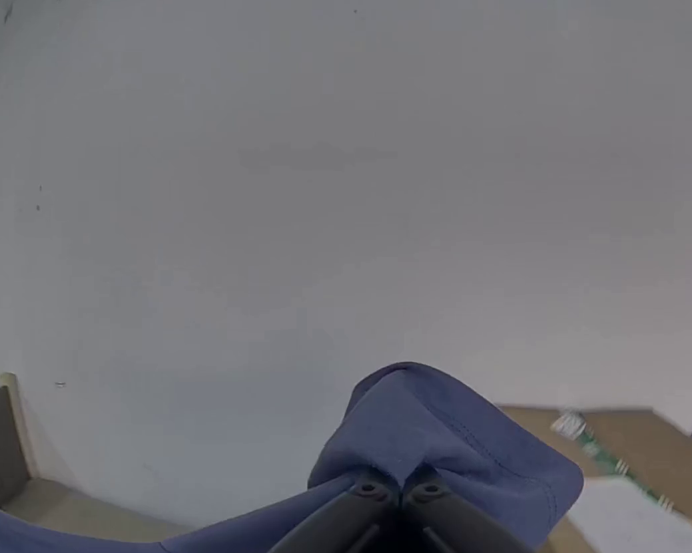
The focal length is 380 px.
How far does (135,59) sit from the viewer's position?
35.54 inches

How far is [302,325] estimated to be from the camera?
34.98 inches

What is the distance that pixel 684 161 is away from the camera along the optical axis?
752 mm

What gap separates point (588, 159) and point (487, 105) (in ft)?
0.948

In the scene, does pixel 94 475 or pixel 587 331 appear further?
pixel 94 475

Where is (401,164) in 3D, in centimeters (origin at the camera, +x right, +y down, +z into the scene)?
(12.2, -25.9, 84.4)

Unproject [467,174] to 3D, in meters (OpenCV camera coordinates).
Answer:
(0.275, -0.240, 0.828)

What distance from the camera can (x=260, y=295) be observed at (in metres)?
0.896

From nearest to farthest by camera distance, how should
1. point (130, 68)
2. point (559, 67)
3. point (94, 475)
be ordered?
point (559, 67), point (130, 68), point (94, 475)

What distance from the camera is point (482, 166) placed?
2.702 ft

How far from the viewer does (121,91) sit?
0.912 metres

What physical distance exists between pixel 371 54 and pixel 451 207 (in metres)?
0.431

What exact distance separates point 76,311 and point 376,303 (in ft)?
2.921

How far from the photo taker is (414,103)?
83.2 centimetres

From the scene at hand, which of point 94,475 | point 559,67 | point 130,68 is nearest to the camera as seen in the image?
point 559,67

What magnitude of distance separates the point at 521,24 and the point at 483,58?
16.7cm

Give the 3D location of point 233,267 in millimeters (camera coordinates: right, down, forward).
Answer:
(-273, -25, 899)

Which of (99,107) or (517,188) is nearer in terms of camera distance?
(517,188)

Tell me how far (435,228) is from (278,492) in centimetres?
80.6

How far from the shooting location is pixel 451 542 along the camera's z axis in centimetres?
6.4

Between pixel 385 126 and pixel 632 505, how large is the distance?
926 mm

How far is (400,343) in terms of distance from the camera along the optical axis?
866 millimetres

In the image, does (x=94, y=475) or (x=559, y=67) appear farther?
(x=94, y=475)
